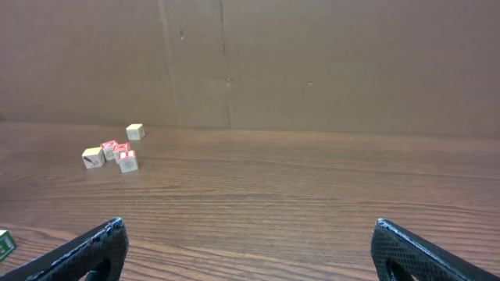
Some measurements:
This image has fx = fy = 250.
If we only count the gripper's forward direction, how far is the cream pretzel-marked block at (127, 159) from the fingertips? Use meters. 0.347
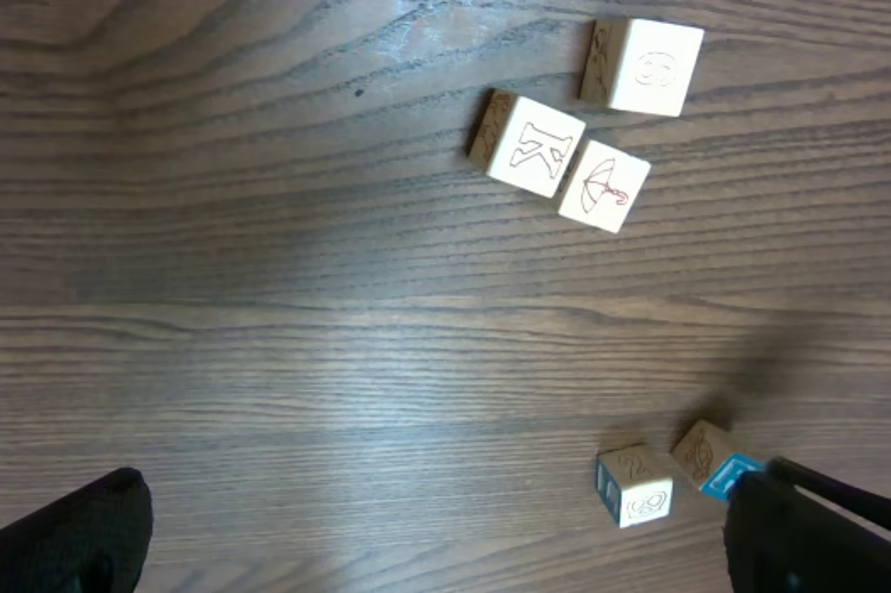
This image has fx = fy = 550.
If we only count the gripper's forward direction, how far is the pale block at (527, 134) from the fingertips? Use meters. 0.135
